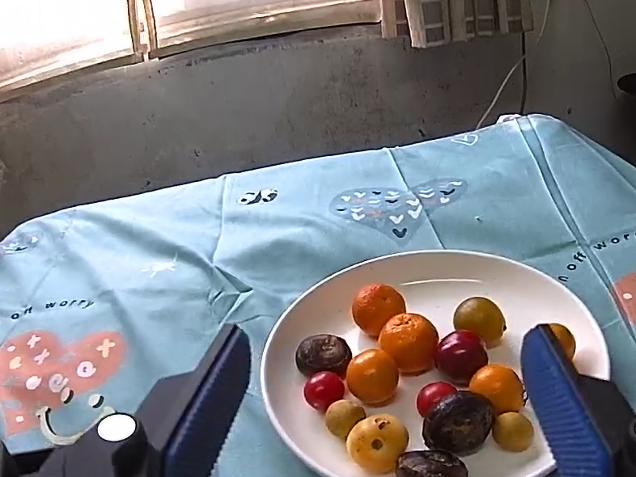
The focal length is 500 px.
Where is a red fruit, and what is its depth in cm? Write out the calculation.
Pixel: (462, 351)
Opposite edges: (443, 373), (478, 336)
Span in pixels = sqrt((478 - 443)**2 + (373 - 336)**2) = 51 px
Actual span ~ 3.7 cm
Depth = focal length * actual span / span in pixels = 500 * 3.7 / 51 = 36.3 cm
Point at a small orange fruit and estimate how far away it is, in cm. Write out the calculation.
Pixel: (408, 336)
Opposite edges: (391, 318), (432, 366)
Span in pixels = sqrt((432 - 391)**2 + (366 - 318)**2) = 63 px
Actual span ~ 4.7 cm
Depth = focal length * actual span / span in pixels = 500 * 4.7 / 63 = 37.3 cm
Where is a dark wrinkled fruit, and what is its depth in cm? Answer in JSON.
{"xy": [421, 471], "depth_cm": 25.4}
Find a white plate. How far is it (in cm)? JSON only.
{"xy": [434, 281], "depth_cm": 44.7}
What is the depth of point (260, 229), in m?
0.562
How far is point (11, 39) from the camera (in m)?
0.937
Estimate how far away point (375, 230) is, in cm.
53.2
